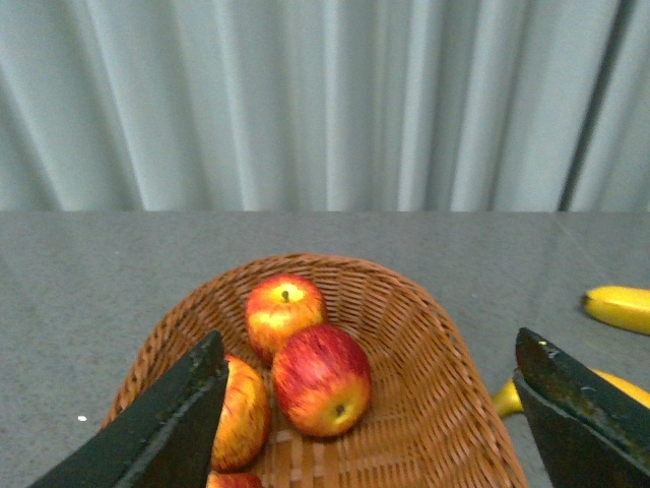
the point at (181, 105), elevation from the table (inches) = 6.2
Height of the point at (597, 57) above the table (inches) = 8.5
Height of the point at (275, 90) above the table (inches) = 6.9
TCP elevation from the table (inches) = 8.3
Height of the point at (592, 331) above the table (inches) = 0.0
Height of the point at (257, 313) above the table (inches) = 3.1
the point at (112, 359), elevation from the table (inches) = 0.0
